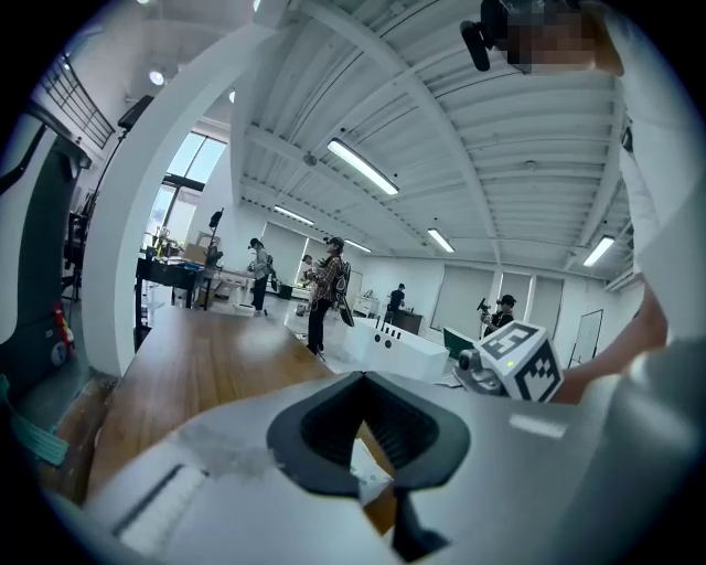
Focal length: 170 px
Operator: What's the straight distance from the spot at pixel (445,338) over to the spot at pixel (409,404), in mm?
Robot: 4510 millimeters
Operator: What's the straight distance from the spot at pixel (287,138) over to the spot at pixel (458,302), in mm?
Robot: 5070 millimeters
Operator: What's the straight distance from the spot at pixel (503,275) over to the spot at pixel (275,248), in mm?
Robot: 6317 millimeters
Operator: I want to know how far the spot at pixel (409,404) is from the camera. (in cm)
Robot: 6.6 centimeters
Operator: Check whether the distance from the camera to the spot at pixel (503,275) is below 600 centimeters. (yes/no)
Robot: yes
